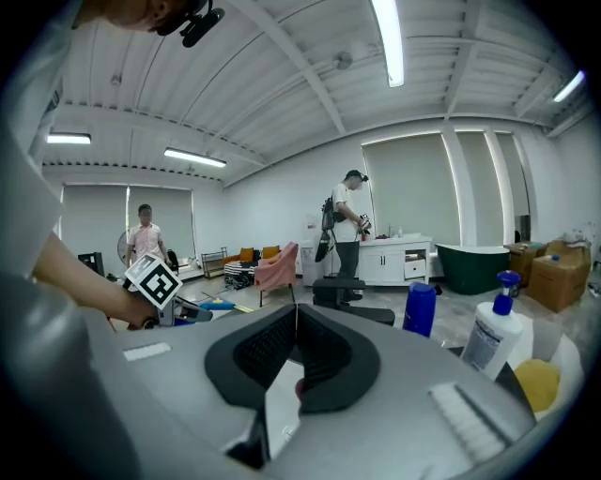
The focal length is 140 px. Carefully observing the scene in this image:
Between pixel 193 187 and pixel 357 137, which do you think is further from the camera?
pixel 193 187

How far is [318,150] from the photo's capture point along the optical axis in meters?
2.428

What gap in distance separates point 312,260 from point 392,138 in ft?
8.042

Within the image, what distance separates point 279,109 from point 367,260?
2.387 meters

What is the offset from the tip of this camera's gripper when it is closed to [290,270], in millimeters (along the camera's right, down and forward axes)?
(-106, 427, 1858)

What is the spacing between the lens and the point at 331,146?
230.6cm

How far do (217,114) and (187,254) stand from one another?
10.263ft

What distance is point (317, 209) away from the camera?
2.540m

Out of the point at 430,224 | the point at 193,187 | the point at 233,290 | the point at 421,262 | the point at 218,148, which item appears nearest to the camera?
the point at 421,262

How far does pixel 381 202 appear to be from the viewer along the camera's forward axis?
81.21 inches

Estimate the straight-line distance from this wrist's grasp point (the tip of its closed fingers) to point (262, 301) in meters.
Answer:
2.109

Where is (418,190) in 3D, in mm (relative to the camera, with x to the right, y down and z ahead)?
(1857, -711, 1765)

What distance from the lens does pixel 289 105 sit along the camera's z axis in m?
1.499

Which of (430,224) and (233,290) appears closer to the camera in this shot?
(430,224)

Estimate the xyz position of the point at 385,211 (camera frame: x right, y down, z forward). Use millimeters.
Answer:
(1387, -402, 2047)

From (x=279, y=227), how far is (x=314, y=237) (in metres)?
0.947

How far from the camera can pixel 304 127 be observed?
2.001m

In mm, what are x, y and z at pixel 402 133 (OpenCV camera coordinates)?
(1693, -1684, 1704)

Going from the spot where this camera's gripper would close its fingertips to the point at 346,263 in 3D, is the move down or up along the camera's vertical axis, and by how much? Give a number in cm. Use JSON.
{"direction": "down", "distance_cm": 26.4}

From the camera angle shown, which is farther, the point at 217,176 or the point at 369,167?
the point at 217,176

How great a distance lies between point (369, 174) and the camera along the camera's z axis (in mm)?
2106

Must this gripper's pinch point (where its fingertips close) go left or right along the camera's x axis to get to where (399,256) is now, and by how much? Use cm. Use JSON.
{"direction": "right", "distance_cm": 127.5}

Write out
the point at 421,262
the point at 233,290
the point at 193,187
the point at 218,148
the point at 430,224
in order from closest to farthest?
1. the point at 421,262
2. the point at 430,224
3. the point at 218,148
4. the point at 233,290
5. the point at 193,187

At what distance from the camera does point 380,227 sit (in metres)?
2.101

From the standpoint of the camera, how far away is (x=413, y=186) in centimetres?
179.2

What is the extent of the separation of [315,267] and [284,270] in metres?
0.610

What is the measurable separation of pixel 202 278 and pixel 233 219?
68.80 inches
